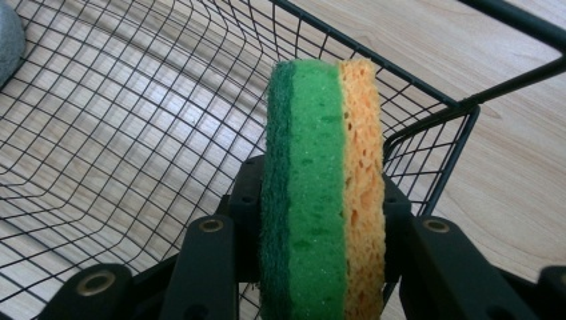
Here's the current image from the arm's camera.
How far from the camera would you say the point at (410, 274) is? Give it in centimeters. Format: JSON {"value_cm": 6.9}
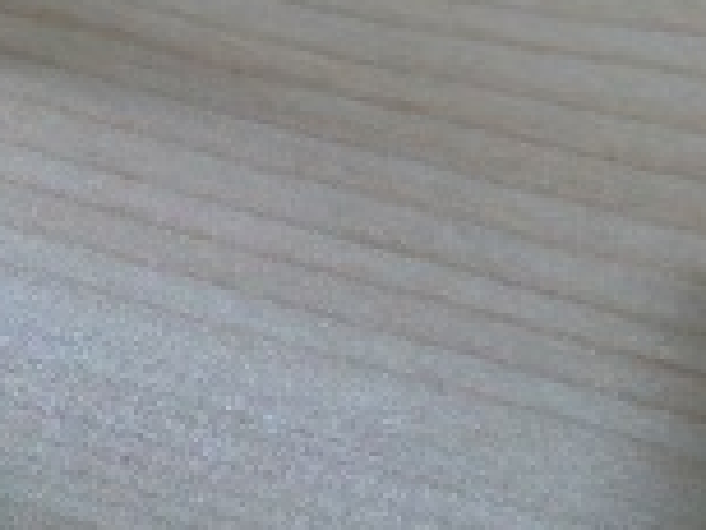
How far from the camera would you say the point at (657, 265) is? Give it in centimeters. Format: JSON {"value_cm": 10.8}
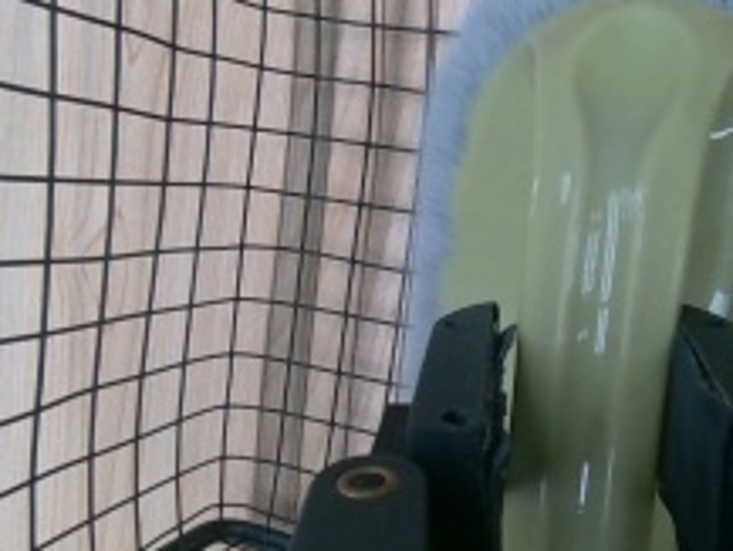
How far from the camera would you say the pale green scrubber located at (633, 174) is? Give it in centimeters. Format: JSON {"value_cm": 8.6}
